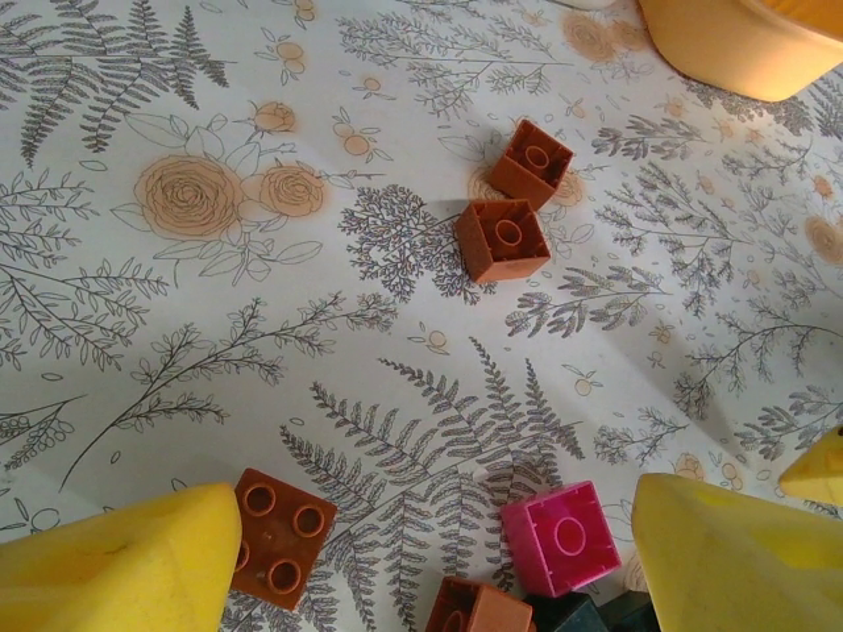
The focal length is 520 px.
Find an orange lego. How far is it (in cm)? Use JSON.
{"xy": [287, 520], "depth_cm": 15.7}
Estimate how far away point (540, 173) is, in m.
0.254
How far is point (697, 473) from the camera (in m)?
0.241
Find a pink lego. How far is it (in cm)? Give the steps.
Position in the image: (557, 529)
Edges: (513, 556), (608, 527)
Span in the image = √((608 − 513)² + (556 − 527)²) = 99 px
Physical span ≈ 3.6 cm
Distance = focal length × physical span / span in the image = 520 × 3.6 / 99 = 18.9 cm
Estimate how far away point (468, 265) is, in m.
0.235
